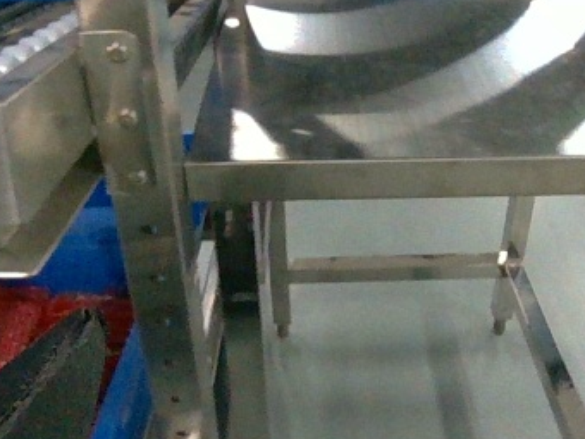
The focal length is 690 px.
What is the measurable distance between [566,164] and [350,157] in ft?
0.58

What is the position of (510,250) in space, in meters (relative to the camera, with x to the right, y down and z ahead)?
(0.435, 0.062, 1.376)

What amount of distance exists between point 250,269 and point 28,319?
1.480 feet

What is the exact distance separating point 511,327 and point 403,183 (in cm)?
106.2

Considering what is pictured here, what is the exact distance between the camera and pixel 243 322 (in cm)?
66.8

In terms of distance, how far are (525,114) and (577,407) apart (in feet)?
2.16

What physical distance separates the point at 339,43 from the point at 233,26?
14.1 cm

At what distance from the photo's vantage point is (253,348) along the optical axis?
687 millimetres

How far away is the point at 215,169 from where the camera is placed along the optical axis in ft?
1.81

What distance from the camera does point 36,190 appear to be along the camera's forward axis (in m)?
0.39

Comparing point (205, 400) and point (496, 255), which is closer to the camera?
point (205, 400)

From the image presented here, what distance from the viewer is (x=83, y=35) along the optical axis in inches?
17.45

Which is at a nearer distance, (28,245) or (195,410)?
(28,245)

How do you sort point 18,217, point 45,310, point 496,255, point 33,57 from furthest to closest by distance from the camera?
point 496,255, point 45,310, point 33,57, point 18,217

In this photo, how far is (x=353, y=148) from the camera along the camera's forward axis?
0.57 metres

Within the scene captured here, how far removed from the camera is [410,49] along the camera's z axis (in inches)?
29.87

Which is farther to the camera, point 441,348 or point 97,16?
point 441,348

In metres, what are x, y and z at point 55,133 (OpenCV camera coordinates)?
(-0.140, -0.051, 0.412)

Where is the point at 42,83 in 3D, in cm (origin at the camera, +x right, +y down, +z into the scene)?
(-14.1, -7.7, 39.0)

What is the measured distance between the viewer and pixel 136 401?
0.78m

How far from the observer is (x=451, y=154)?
562 mm

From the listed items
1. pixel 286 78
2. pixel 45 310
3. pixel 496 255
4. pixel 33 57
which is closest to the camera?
pixel 33 57

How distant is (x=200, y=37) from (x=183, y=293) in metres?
0.29
